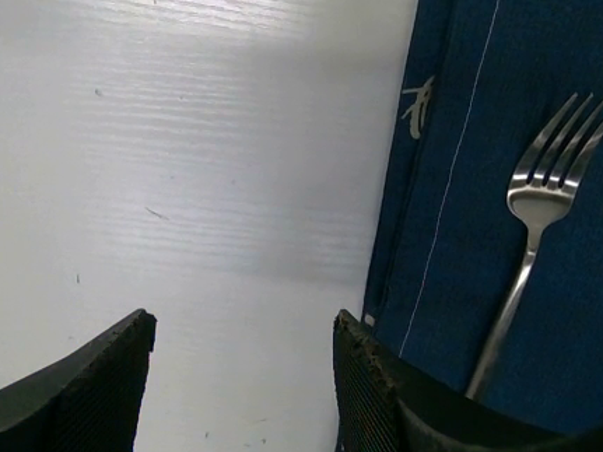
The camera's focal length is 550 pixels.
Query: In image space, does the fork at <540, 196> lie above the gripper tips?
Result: Yes.
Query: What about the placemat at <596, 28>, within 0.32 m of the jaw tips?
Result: Yes
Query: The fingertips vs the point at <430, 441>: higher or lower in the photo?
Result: In the photo, the fingertips appear higher than the point at <430, 441>.
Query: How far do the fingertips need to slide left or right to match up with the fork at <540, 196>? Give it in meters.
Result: About 0.120 m to the right.
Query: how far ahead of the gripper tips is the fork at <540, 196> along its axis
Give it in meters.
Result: 0.080 m along the approach axis.
